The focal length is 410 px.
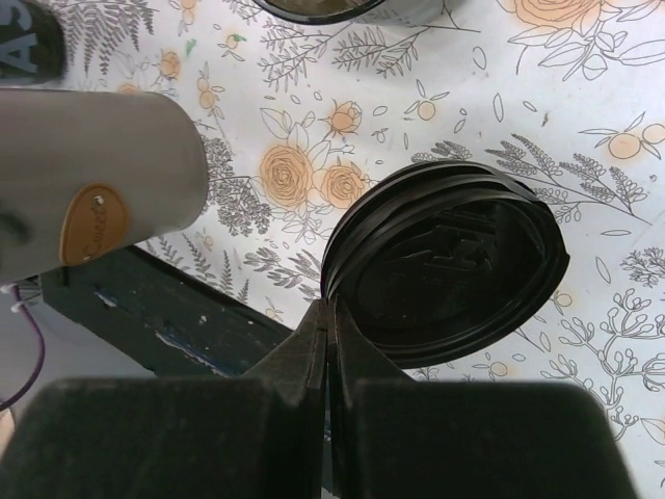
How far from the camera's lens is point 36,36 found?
0.997ft

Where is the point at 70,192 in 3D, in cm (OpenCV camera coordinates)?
(-13.6, -3.2, 21.0)

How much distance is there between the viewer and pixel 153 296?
1.222ft

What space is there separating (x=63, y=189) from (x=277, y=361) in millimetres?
182

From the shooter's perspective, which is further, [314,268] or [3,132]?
[314,268]

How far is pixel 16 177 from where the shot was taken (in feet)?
0.619

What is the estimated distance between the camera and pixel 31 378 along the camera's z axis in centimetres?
55.1

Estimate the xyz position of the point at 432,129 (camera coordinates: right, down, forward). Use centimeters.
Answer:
(5.2, -6.4, 21.0)

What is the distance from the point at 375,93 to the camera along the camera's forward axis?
0.219 metres

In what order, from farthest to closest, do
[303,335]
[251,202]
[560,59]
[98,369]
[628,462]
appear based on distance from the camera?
[98,369] > [251,202] > [628,462] > [560,59] > [303,335]

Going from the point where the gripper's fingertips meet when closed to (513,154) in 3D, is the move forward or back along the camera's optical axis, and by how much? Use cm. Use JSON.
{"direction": "forward", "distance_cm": 4.7}

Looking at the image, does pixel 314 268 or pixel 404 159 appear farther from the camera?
pixel 314 268

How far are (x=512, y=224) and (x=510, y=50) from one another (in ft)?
0.295

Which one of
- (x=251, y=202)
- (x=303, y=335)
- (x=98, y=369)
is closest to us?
(x=303, y=335)

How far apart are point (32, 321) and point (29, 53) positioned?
0.346m

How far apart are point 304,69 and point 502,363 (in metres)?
0.202

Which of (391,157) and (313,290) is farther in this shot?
(313,290)

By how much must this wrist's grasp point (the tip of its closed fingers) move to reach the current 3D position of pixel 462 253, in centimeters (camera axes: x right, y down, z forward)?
(5.1, -1.9, 0.6)

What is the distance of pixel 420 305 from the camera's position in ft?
0.552

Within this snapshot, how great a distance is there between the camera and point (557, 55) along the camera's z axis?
17.6cm

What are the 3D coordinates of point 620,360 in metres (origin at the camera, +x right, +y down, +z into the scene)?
(0.143, 0.052, 0.200)

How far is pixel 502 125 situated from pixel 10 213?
235 millimetres

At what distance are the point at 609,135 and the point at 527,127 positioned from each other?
0.110 ft

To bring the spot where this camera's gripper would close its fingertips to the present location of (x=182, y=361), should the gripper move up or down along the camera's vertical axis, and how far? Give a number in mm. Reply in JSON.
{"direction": "down", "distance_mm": 79}

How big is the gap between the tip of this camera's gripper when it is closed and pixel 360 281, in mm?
15

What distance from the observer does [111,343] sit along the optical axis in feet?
1.409

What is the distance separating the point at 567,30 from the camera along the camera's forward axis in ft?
0.564
